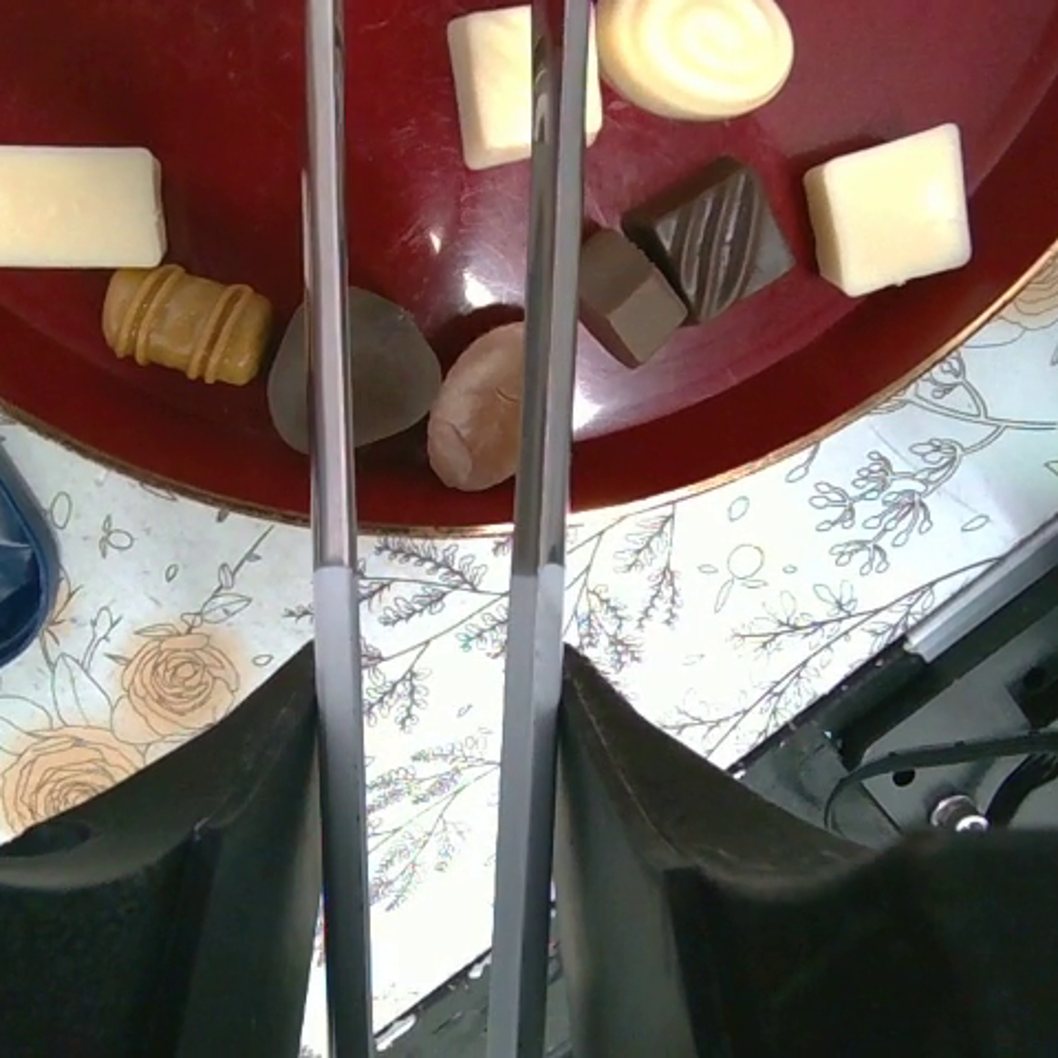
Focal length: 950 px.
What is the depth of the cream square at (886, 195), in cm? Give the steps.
Real size ≈ 2.7 cm
Endpoints: (873, 147), (911, 279)
Size in the image = √((911 − 873)² + (279 − 147)²) = 137 px
Depth = focal length × real size ÷ size in the image = 950 × 2.7 ÷ 137 = 18.7 cm
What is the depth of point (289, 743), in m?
0.103
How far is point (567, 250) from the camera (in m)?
0.124
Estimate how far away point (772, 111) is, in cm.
19.4
